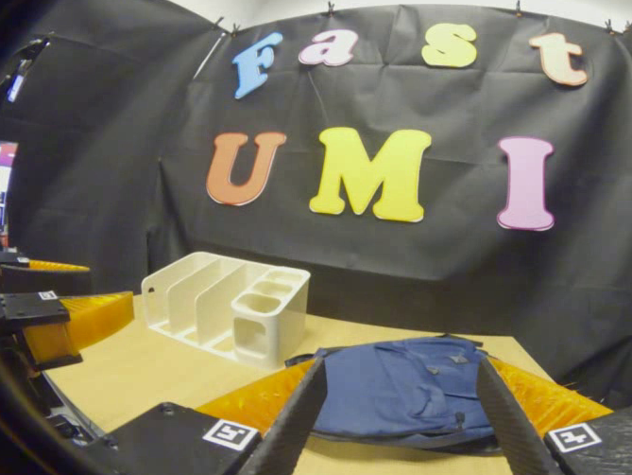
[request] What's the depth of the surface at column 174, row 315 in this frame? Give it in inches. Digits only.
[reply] 24.0
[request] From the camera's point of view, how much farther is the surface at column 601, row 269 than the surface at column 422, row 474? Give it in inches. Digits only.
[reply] 12.1
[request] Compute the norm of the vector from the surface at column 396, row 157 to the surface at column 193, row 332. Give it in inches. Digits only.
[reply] 29.4
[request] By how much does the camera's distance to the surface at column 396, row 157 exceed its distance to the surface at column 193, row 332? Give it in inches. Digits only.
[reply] 8.5
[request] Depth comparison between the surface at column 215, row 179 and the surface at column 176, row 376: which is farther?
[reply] surface at column 215, row 179
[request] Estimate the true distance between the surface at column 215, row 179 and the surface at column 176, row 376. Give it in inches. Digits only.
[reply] 31.6
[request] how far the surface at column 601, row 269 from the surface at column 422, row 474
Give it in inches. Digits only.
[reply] 29.8
